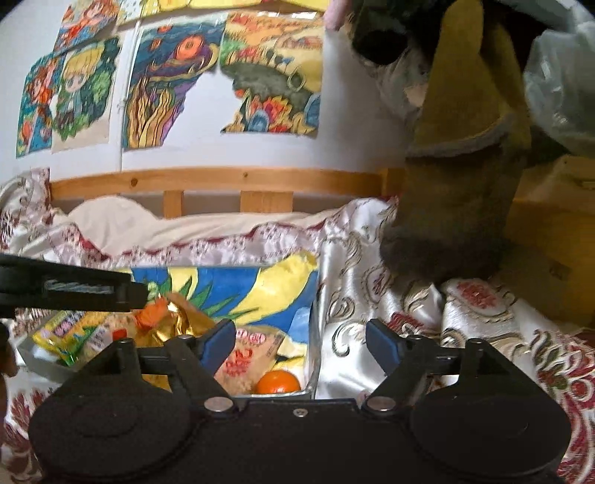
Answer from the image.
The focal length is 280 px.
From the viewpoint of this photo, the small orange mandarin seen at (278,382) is 18.5 centimeters away.
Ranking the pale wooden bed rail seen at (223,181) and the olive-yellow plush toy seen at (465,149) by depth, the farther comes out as the pale wooden bed rail.
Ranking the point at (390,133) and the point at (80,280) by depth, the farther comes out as the point at (390,133).
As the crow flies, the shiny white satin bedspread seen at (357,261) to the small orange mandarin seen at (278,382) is 22.1 centimeters.
